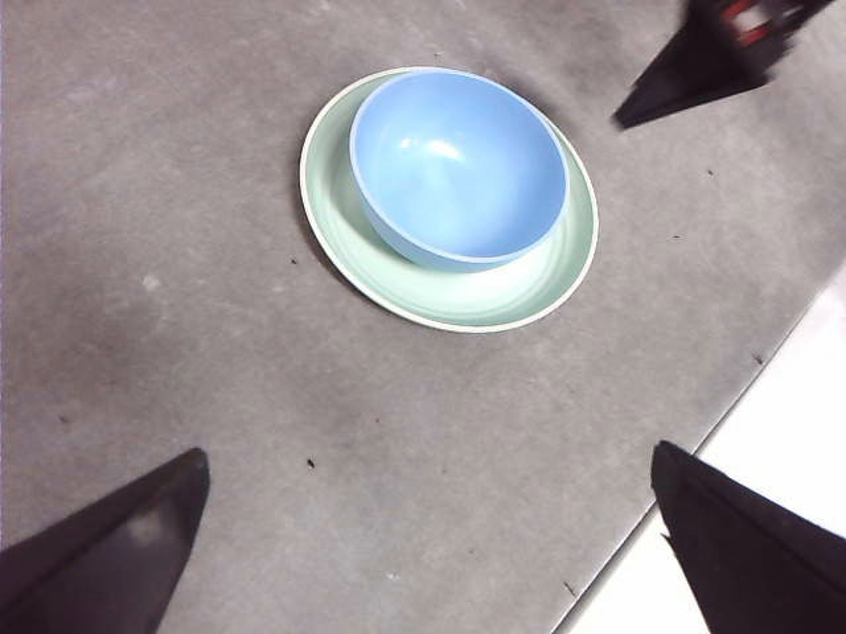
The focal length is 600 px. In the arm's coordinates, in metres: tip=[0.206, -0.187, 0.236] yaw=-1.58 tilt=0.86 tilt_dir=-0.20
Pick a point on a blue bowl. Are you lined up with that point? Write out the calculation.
Blue bowl: at (456, 164)
Going straight down, the gripper lands at: (348, 565)
Offset right in the picture ~ 0.058 m
Offset up in the picture ~ 0.257 m
Picture right, in the arm's axes = (cos(yaw), sin(yaw)) = (cos(-1.58), sin(-1.58)) = (-0.009, -1.000)
Picture up, in the arm's axes = (-sin(yaw), cos(yaw)) = (1.000, -0.009)
Move = offset right * picture right + offset up * picture up = 0.058 * (-0.009, -1.000) + 0.257 * (1.000, -0.009) = (0.256, -0.060) m
Target = tip + move = (0.206, -0.187) + (0.256, -0.060) = (0.462, -0.247) m
Distance to move = sqrt(0.256**2 + (-0.060)**2) = 0.263 m
Lined up (within 0.02 m)? 0.263 >= 0.02, so no
